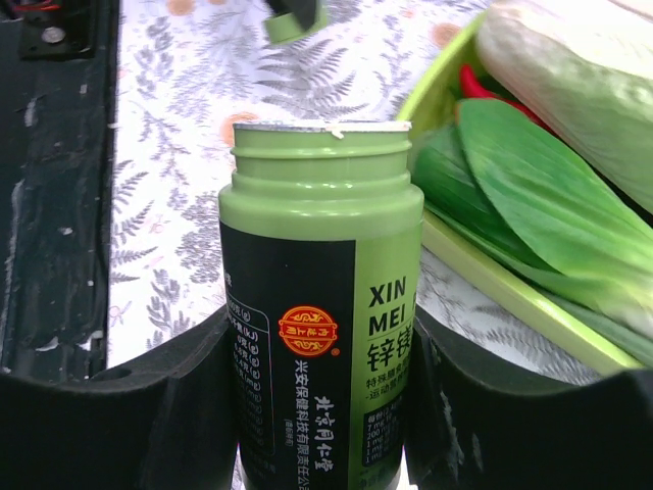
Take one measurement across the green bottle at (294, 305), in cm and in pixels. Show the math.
True size: about 4.5 cm
Endpoints: (228, 305), (414, 305)
Apparent size = 414 - 228 = 186 px
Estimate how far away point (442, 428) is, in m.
0.084
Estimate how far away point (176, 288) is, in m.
0.310
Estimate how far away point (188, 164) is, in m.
0.350
